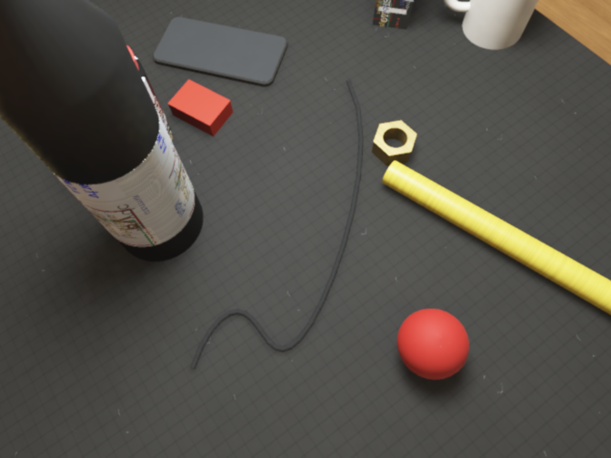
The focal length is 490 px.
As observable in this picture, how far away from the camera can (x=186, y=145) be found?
1.734 ft

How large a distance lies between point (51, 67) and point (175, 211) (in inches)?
7.16

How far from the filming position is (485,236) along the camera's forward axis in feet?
1.513

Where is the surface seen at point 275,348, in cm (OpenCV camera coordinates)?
(-2.7, 10.6, 43.5)

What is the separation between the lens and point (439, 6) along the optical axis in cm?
60.2

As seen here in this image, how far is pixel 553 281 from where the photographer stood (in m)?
0.453

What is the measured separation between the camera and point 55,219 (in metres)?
0.495

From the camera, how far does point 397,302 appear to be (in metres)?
0.456

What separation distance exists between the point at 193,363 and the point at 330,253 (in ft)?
0.530

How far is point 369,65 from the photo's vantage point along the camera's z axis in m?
0.568

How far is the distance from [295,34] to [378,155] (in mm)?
197

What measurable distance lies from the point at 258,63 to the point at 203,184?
0.162m

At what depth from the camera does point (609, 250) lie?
0.473m

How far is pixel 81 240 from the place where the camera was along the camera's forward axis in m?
0.485

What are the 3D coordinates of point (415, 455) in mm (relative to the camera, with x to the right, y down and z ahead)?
(89, 184, 404)

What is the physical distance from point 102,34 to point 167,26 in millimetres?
353

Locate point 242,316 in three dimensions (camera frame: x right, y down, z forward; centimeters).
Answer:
(-5.9, 8.1, 45.2)

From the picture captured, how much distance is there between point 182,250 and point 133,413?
0.152 m
